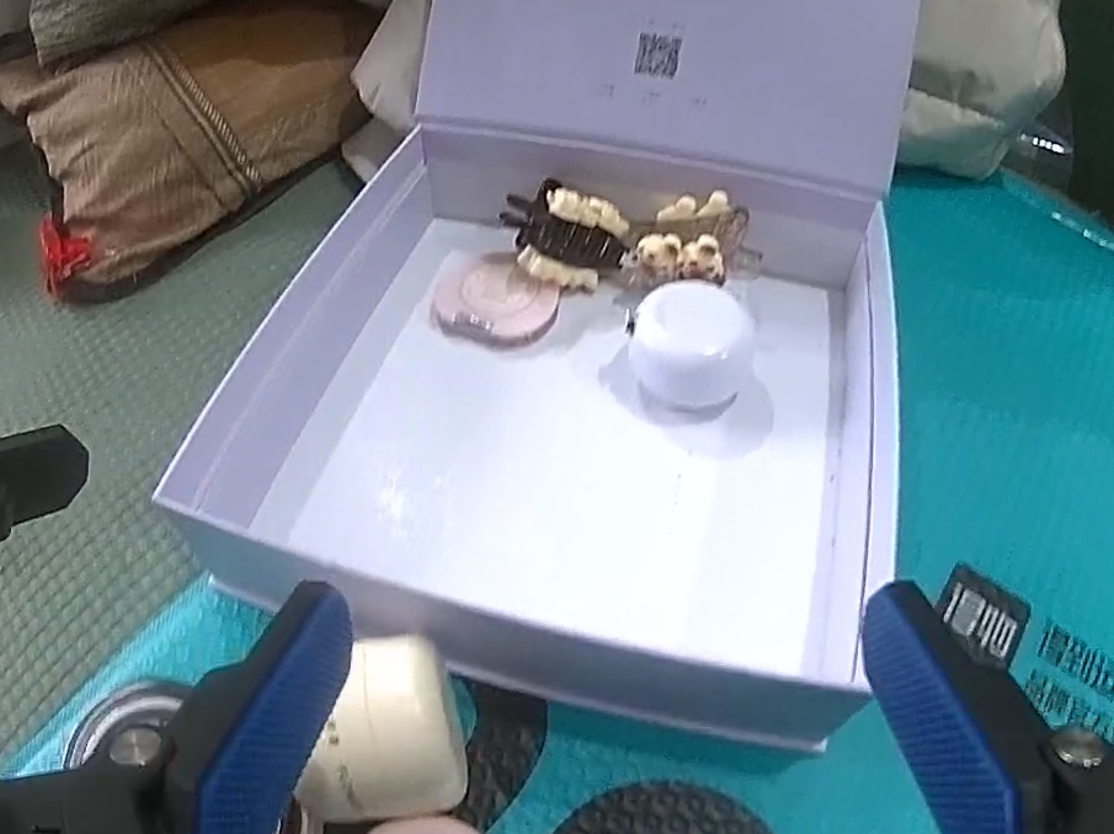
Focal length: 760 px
I need to know which of the round pale-pink compact at (495, 295) and the rounded lid at (685, 346) is farther from the camera.

the round pale-pink compact

How wide is the rounded lid at (685, 346), for grasping purposes?

1.8 inches

